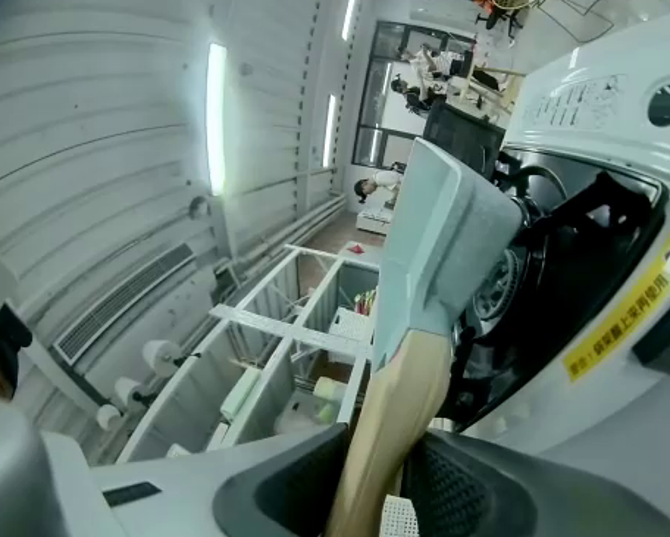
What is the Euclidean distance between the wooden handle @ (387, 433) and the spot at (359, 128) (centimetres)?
556 cm.
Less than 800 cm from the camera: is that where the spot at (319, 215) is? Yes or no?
Yes.
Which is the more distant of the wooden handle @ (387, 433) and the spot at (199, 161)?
The spot at (199, 161).
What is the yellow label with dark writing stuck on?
The yellow label is on the white machine, beside its black opening.
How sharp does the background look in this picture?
The background looks somewhat soft and lacks fine detail.
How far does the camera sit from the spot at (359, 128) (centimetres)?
465 cm.
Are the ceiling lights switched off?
No, they are lit.
